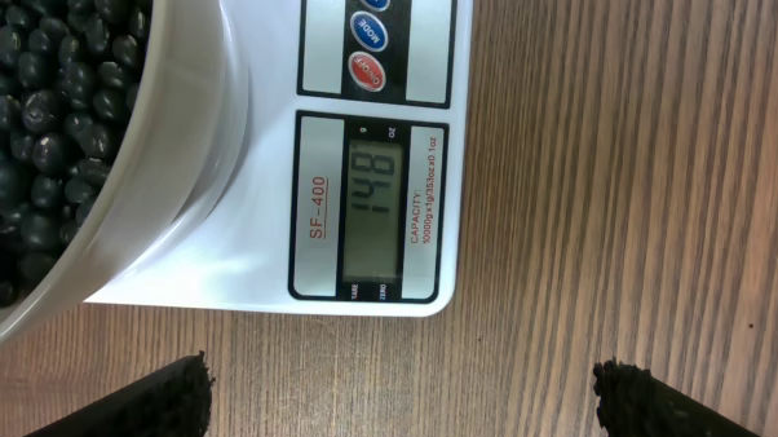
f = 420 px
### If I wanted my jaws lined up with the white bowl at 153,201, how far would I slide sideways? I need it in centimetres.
5.2 left

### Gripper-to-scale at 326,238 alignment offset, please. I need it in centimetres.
3.2 left; 0.3 up

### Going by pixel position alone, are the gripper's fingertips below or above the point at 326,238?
below

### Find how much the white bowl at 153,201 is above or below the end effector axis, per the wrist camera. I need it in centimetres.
4.1 up

